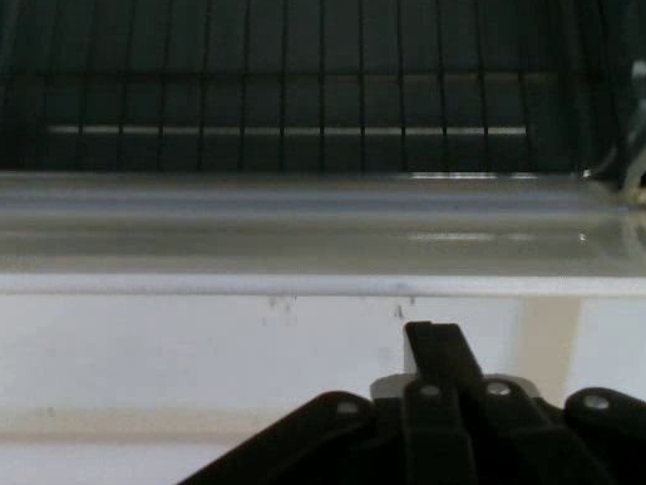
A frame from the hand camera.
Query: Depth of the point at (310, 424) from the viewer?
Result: ~12.8 cm.
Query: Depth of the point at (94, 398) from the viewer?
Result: ~43.8 cm.
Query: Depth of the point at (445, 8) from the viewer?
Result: ~52.9 cm.
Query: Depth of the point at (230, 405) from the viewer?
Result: ~43.7 cm.
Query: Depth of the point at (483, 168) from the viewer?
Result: ~47.6 cm.
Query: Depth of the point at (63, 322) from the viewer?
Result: ~45.5 cm.
